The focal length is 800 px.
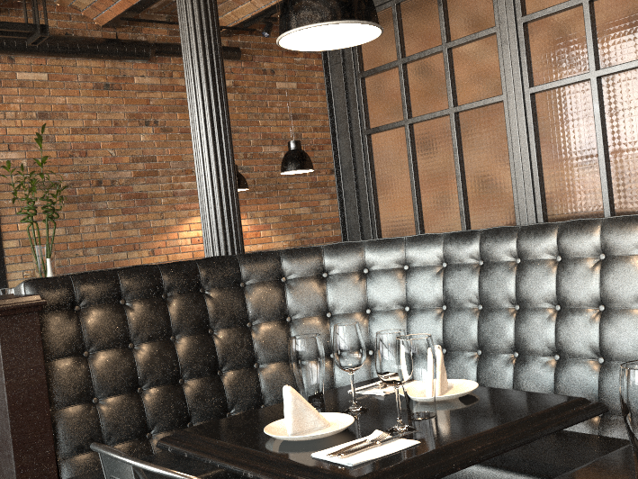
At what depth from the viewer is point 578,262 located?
2.74 meters

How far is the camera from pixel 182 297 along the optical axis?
3.26 metres

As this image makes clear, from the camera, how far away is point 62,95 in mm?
7582

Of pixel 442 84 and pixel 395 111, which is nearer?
pixel 442 84

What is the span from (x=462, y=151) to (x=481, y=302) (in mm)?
928

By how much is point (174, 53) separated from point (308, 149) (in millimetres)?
1975

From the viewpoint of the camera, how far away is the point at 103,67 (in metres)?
7.84

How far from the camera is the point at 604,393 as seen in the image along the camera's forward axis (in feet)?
8.53

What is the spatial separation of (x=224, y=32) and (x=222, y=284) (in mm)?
5702

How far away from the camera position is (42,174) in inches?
273

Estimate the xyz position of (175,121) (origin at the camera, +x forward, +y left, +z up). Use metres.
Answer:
(8.28, 1.47, 1.22)

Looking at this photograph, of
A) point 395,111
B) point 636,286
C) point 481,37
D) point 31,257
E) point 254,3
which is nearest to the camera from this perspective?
point 636,286

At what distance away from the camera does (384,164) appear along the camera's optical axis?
4174 mm

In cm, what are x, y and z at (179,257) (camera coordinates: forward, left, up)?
(821, 143, -18)

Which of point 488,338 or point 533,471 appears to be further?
point 488,338

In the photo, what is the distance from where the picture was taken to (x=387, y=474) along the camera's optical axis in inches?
64.7

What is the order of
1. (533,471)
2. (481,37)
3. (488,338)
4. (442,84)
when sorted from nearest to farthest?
(533,471) → (488,338) → (481,37) → (442,84)

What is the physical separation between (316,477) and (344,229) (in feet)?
9.25

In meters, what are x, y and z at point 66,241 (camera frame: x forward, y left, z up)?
(7.51, 2.36, -0.02)

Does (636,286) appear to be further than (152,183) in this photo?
No

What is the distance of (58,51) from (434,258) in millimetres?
5283

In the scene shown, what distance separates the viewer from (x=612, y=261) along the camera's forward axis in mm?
2635

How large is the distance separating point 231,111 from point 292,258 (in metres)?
5.50
